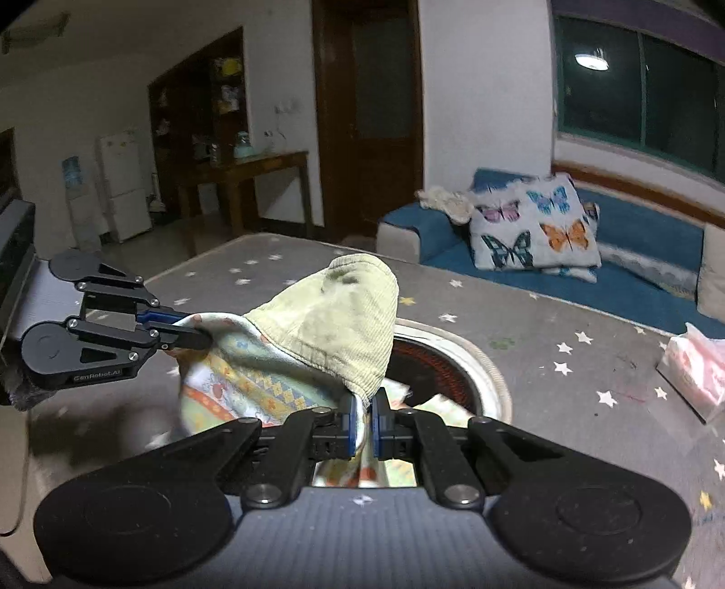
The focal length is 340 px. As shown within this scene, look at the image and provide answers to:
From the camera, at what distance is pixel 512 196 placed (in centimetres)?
141.3

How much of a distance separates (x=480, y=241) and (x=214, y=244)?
255.4 centimetres

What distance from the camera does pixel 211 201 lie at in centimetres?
414.3

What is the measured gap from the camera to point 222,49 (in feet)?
7.680

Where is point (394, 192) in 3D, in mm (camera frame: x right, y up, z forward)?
(234, 900, 2355)

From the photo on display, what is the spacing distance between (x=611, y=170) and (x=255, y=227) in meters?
3.131

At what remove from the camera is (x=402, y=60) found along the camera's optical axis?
1.824 metres

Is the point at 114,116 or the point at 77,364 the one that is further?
the point at 114,116

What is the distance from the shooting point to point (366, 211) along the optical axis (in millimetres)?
2571

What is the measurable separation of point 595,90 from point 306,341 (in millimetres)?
2718

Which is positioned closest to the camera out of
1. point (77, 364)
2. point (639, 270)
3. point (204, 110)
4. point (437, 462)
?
point (437, 462)

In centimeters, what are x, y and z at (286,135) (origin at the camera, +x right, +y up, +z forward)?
(-63.4, 148.3, 244.2)

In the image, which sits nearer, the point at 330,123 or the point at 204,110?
the point at 330,123

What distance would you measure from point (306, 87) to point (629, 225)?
7.790 feet

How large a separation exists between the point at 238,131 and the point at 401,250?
2533mm

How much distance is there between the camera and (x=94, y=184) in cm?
308.3

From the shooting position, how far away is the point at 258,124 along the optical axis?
253.6 centimetres

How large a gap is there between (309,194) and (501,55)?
6.034ft

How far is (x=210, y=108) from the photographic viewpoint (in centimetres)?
295.3

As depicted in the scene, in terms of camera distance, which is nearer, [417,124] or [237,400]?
[237,400]

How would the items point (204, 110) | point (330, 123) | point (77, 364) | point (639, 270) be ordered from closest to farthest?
point (77, 364) < point (639, 270) < point (330, 123) < point (204, 110)

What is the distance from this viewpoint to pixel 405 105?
6.552 feet

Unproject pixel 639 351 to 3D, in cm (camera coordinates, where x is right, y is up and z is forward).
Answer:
(40.8, -5.5, 36.6)
